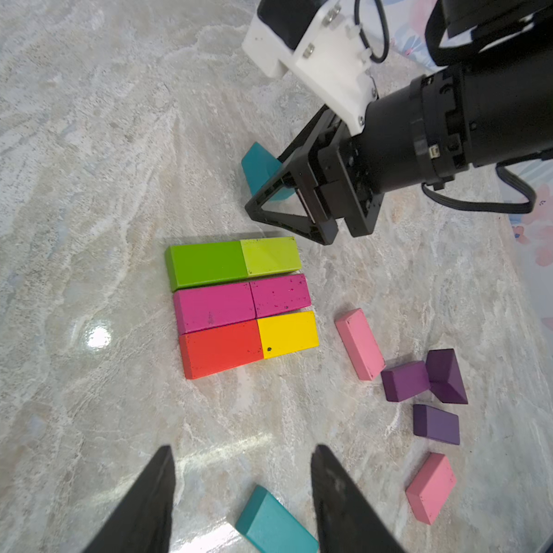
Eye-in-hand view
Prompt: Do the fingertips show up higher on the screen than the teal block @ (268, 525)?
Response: yes

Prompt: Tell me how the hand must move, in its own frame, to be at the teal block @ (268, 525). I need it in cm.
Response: right by 1.6, then down by 14.7, then forward by 5.6

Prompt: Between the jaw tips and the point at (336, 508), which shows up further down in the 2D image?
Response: the point at (336, 508)

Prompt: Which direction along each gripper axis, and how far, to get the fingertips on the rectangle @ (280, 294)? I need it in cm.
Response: right by 3.1, then down by 4.0, then forward by 16.7

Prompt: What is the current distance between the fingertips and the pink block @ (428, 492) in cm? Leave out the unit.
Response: 30.2

